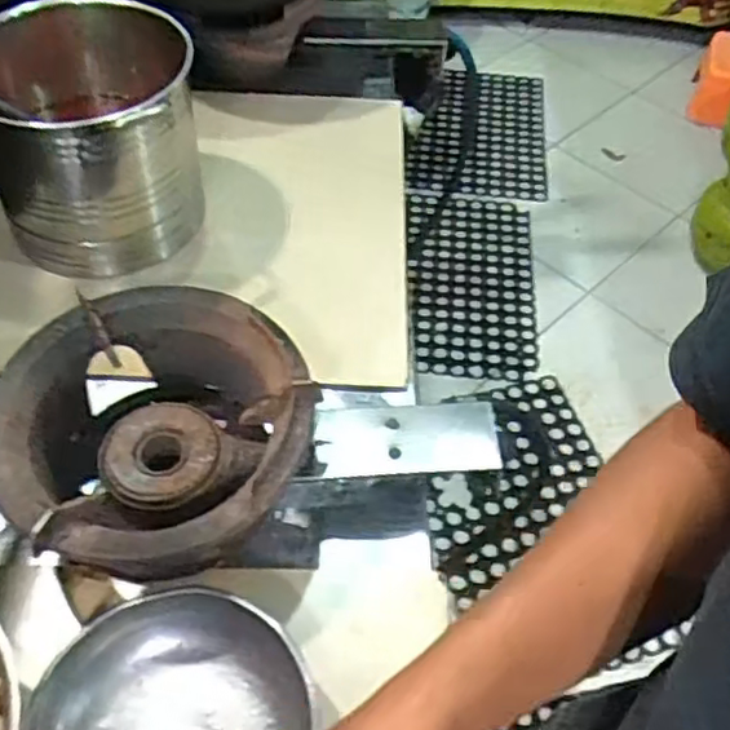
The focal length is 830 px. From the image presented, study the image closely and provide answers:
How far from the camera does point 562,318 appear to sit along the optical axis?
201.2cm

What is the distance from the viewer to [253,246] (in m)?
1.25

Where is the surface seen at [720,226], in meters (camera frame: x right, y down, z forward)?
(0.872, -0.340, 2.013)

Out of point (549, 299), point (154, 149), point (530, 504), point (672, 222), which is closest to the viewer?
point (154, 149)

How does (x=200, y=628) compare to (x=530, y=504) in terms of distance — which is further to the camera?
(x=530, y=504)

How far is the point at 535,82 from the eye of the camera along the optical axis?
2.54m

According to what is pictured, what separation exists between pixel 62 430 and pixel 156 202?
1.131ft

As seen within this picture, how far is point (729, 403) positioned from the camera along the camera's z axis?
14.47 inches

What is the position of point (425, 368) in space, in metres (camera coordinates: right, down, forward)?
(0.136, 0.007, 1.859)

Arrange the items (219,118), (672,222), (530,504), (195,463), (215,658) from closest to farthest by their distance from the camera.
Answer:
1. (215,658)
2. (195,463)
3. (219,118)
4. (530,504)
5. (672,222)

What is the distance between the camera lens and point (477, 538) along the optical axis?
1608 mm

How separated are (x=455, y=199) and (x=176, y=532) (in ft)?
5.48

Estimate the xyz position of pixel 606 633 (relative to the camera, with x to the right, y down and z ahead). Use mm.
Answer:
(104, 115, 366)

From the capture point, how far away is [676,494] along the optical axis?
0.38 meters

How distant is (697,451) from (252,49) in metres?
1.17

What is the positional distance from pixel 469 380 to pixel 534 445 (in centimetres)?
21.7

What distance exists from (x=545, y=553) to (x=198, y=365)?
0.63m

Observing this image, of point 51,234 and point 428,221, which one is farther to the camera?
point 428,221

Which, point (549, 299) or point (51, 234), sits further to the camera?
point (549, 299)

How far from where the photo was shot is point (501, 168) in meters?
2.32

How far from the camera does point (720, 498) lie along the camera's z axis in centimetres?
37.1

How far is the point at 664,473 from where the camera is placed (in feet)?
1.26

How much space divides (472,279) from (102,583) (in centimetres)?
140.9
